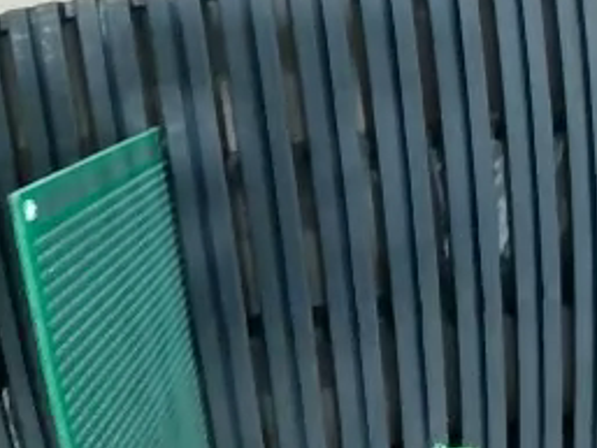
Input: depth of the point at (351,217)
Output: 19.9 centimetres
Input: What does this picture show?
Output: A green perforated board, seen at an angle, stands in front of a dark blue-grey slatted surface with gaps between the slats.
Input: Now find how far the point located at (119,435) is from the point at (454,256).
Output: 9.6 centimetres
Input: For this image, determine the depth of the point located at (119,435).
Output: 14.7 centimetres
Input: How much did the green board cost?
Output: Can't tell from the photo.
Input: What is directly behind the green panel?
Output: A dark slatted surface.
